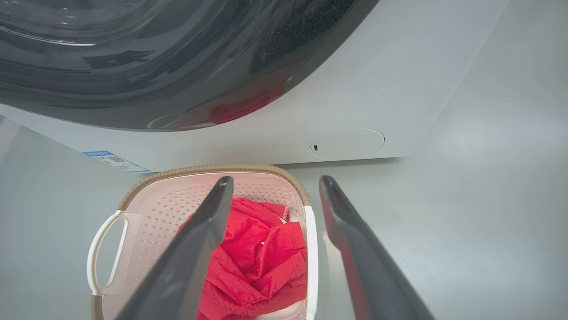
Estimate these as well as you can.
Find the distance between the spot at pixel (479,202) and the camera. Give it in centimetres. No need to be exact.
Around 32cm.
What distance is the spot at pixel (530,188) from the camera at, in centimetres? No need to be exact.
Around 31cm.
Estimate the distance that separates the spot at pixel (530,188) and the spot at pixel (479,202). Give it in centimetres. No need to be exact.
Around 8cm.
